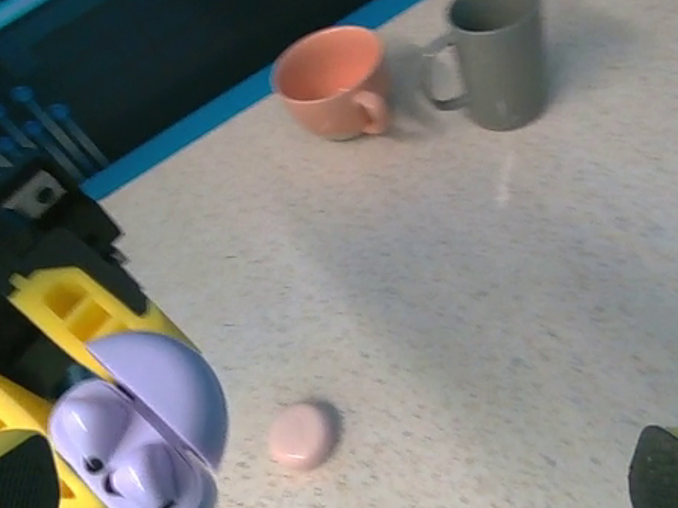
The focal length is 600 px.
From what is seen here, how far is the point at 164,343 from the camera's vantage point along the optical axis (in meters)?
0.145

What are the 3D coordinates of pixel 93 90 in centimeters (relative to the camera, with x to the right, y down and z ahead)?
(-29.5, -19.7, 70.3)

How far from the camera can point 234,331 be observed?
0.530 m

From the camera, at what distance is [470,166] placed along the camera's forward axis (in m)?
0.552

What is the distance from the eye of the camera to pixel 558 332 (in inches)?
17.00

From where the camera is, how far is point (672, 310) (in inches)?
16.34

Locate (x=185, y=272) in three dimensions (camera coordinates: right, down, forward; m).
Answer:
(-0.153, 0.018, 0.593)

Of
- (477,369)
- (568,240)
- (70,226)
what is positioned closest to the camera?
(70,226)

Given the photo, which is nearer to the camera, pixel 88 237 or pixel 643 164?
pixel 88 237

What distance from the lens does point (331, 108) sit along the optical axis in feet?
1.861

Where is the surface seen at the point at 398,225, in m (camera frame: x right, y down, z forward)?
(0.054, -0.026, 0.540)

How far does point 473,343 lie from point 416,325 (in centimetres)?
4.8

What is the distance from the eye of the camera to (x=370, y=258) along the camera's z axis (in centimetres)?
52.8

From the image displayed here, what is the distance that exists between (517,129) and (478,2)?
0.400 ft

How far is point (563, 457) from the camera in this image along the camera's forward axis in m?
0.383

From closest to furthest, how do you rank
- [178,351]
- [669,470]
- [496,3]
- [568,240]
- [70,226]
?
[669,470] → [178,351] → [70,226] → [568,240] → [496,3]

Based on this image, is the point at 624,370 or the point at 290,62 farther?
the point at 290,62

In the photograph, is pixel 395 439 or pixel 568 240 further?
pixel 568 240

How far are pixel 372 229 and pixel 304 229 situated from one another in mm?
70

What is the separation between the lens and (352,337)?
1.595 ft

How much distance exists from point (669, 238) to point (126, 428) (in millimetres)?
430

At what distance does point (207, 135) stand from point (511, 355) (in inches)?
18.17

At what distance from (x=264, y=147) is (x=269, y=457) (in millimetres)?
352
